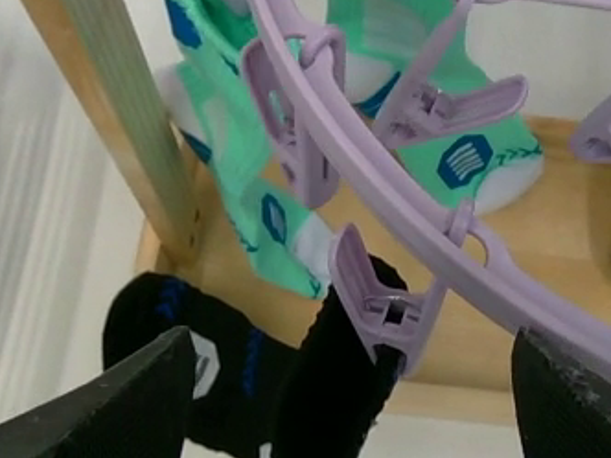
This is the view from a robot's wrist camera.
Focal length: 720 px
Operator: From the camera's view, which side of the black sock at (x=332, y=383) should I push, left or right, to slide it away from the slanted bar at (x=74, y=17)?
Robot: left
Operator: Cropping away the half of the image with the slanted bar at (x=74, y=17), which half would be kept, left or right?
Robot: right
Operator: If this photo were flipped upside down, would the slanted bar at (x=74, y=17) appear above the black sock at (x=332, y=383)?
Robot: no
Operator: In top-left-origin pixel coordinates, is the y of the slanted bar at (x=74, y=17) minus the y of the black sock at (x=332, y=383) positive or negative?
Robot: negative
